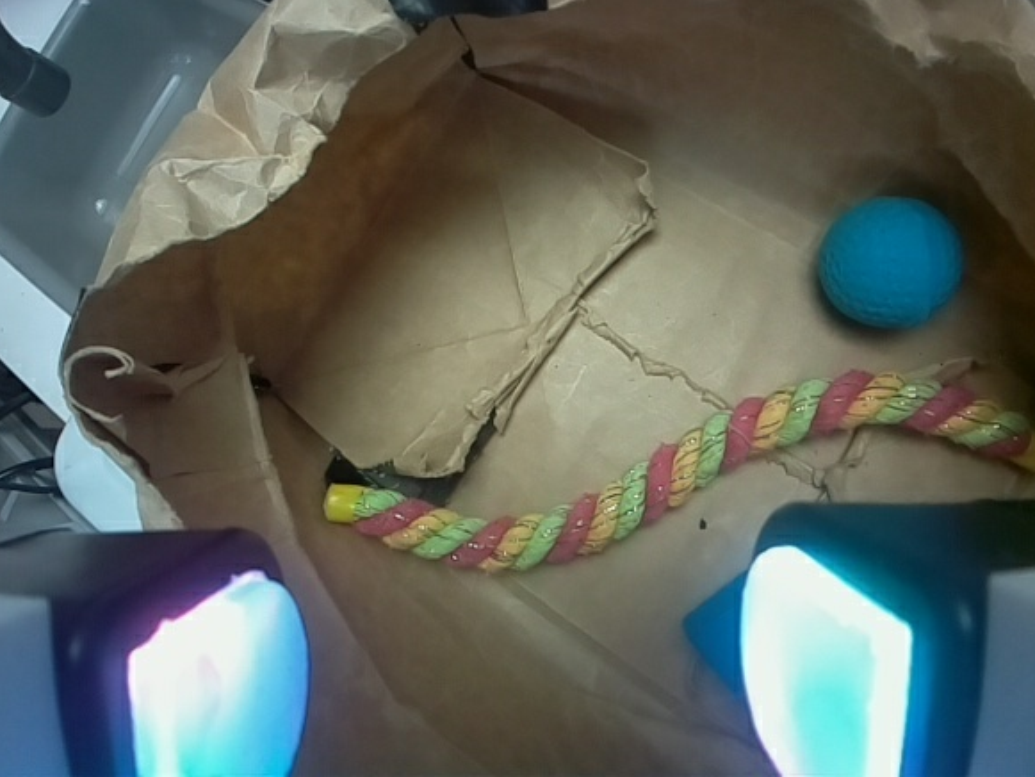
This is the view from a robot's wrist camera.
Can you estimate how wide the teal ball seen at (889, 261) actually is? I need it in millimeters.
40 millimeters
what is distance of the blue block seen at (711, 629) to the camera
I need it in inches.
6.9 inches
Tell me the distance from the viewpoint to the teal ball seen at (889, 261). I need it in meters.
0.163 meters
